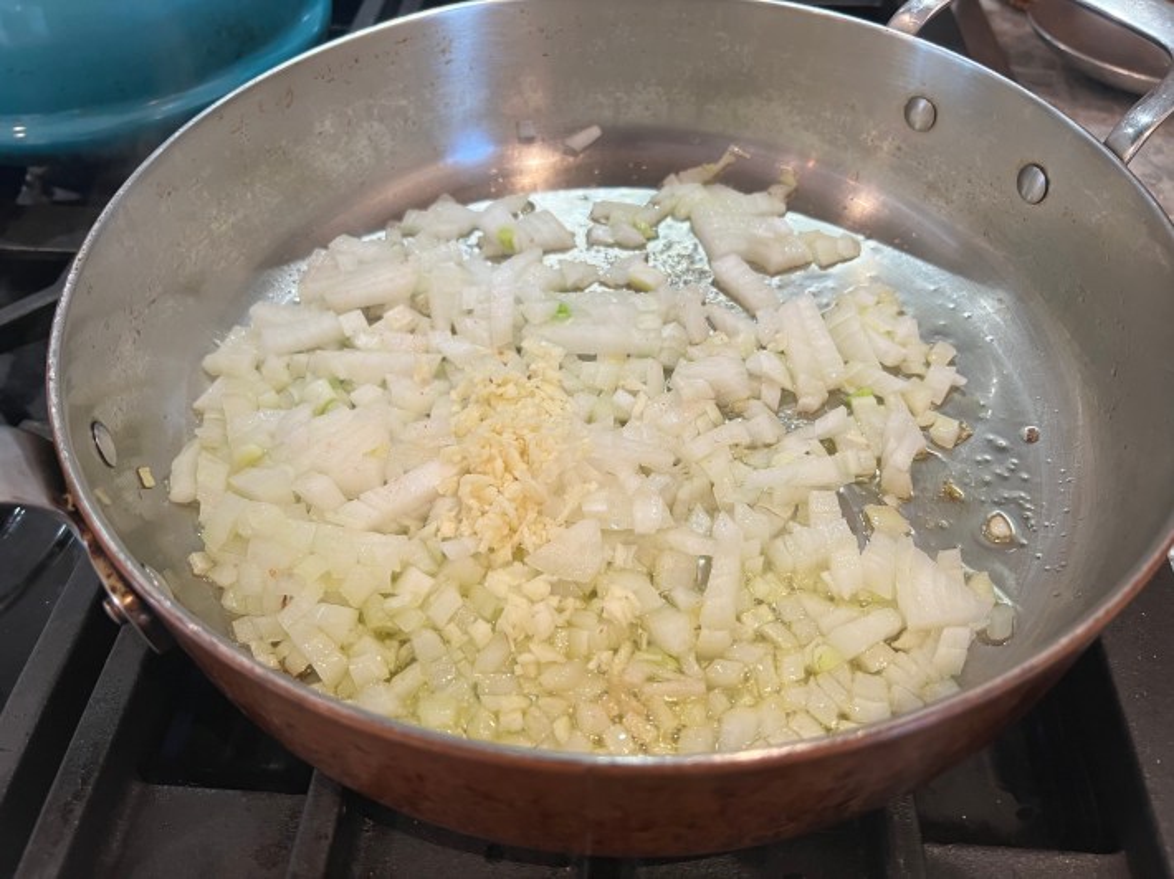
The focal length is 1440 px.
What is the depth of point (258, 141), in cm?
44.1
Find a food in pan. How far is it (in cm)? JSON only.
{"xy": [587, 478], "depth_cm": 37.7}
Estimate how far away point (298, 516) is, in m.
0.379
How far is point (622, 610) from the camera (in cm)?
35.3
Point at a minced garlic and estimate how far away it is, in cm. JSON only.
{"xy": [510, 451], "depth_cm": 36.9}
